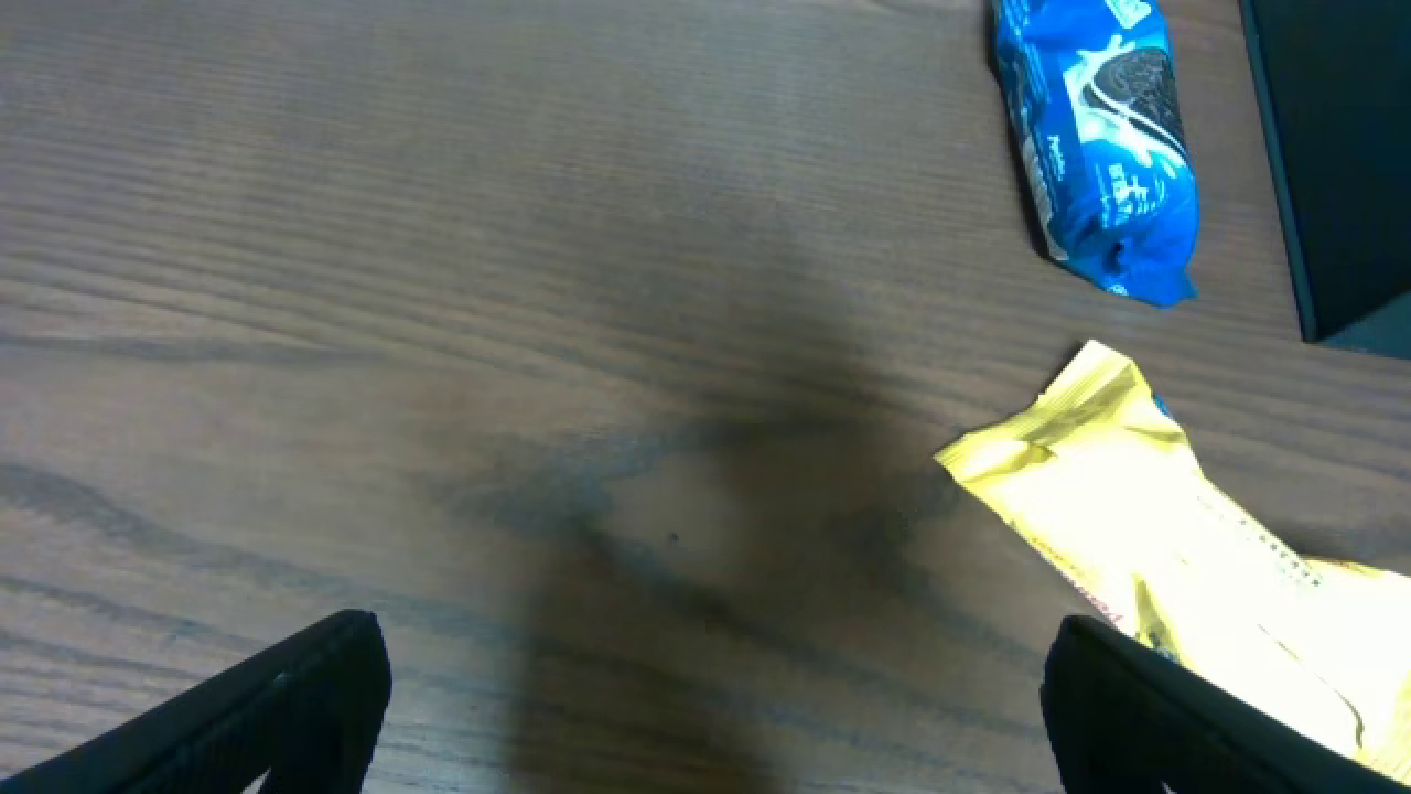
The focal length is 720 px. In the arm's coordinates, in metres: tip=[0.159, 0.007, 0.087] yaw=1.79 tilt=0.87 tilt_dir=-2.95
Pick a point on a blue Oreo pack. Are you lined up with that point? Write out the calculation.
Blue Oreo pack: at (1081, 47)
Spot straight below the gripper: (690, 682)
Error right in the image ~ 0.125 m
Error up in the image ~ 0.197 m
Image right, in the arm's axes = (cos(yaw), sin(yaw)) = (cos(1.79), sin(1.79)) = (-0.217, 0.976)
Image up, in the arm's axes = (-sin(yaw), cos(yaw)) = (-0.976, -0.217)
Move = error right * image right + error up * image up = 0.125 * (-0.217, 0.976) + 0.197 * (-0.976, -0.217) = (-0.219, 0.079) m
Goal = tip + move = (0.159, 0.007) + (-0.219, 0.079) = (-0.060, 0.086) m
Distance to move = sqrt((-0.219)**2 + 0.079**2) = 0.233 m
Lined up (within 0.02 m)? 0.233 >= 0.02, so no
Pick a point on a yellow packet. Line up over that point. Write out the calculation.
Yellow packet: at (1275, 620)
Spot straight below the gripper: (690, 682)
Error right in the image ~ 0.137 m
Error up in the image ~ 0.013 m
Image right, in the arm's axes = (cos(yaw), sin(yaw)) = (cos(1.79), sin(1.79)) = (-0.217, 0.976)
Image up, in the arm's axes = (-sin(yaw), cos(yaw)) = (-0.976, -0.217)
Move = error right * image right + error up * image up = 0.137 * (-0.217, 0.976) + 0.013 * (-0.976, -0.217) = (-0.042, 0.131) m
Goal = tip + move = (0.159, 0.007) + (-0.042, 0.131) = (0.117, 0.138) m
Distance to move = sqrt((-0.042)**2 + 0.131**2) = 0.138 m
Lined up to begin with (within 0.02 m)? 0.138 >= 0.02, so no
